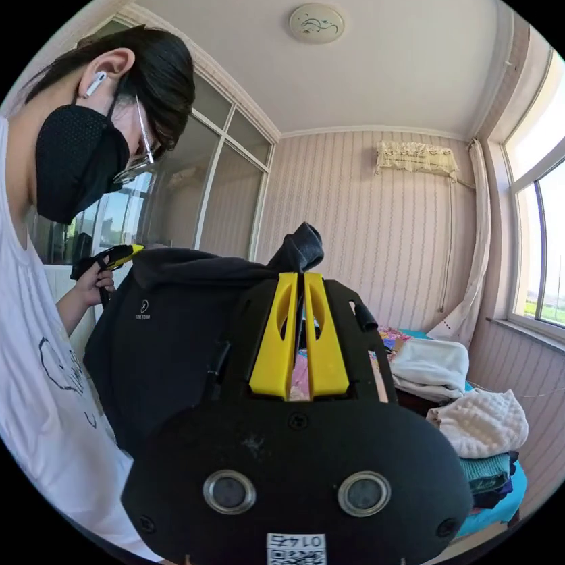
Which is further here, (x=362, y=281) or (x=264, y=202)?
(x=264, y=202)

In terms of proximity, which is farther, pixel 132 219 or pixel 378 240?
pixel 378 240

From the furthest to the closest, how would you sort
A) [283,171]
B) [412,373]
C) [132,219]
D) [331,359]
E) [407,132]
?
1. [283,171]
2. [407,132]
3. [132,219]
4. [412,373]
5. [331,359]

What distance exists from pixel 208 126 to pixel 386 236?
2364 millimetres

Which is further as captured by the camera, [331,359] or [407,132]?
[407,132]

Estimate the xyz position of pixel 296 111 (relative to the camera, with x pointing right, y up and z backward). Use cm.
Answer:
(13.1, 220.0, -182.8)

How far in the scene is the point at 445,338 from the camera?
1.502m

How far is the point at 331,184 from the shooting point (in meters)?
2.189

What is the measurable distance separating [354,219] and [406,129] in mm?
1457

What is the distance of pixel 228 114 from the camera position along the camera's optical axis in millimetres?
1630

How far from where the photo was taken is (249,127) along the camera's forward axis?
202.3cm

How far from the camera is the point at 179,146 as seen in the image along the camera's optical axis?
1387 mm

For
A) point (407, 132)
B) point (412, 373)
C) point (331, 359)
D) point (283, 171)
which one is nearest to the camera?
point (331, 359)

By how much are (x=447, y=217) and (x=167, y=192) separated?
3.018 metres

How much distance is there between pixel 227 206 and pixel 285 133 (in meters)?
1.509

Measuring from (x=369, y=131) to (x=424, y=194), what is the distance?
1.133 m

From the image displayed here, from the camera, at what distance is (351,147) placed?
78.67 inches

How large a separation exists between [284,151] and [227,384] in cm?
312.2

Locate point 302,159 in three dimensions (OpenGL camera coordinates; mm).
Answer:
(255, 1746, -2337)

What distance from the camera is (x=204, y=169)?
5.658ft

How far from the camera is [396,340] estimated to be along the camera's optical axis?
1.539 metres

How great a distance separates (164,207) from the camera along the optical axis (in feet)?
4.988

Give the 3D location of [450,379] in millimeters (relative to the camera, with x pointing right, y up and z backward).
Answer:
(605, -368, -466)
